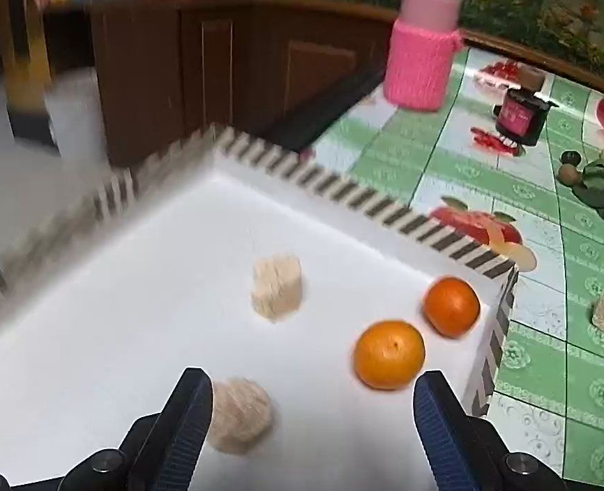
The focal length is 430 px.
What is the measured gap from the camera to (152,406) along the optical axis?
0.576 feet

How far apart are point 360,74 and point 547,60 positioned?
2.821 feet

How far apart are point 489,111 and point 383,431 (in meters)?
0.50

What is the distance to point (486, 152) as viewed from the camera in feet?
1.40

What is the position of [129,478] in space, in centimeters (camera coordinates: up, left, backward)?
(-4.4, 3.4, -6.9)

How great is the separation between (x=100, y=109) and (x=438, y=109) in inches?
60.59

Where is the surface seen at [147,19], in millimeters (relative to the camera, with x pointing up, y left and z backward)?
(764, 516, -1237)

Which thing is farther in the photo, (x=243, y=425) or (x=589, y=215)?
(x=589, y=215)

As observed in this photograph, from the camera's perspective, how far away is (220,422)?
0.514 ft

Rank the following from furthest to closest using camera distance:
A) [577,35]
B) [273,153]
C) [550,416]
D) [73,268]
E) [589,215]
[577,35]
[589,215]
[273,153]
[73,268]
[550,416]

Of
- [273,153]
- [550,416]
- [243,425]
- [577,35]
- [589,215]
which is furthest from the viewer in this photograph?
[577,35]

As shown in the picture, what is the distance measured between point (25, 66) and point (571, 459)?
90.37 inches

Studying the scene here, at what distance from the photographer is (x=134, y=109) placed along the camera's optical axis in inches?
58.80

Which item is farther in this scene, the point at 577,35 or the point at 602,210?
the point at 577,35

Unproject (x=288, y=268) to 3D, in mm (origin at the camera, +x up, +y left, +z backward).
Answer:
(-12, 7, -226)

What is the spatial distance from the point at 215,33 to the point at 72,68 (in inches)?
34.94

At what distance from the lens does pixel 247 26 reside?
4.317ft

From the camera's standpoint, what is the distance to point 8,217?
1442 mm

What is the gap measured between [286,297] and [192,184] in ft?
0.41

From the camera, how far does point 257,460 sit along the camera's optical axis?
0.16 meters

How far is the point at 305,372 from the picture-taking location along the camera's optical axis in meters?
0.20

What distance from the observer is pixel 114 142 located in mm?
1636

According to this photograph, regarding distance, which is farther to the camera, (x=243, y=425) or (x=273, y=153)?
(x=273, y=153)
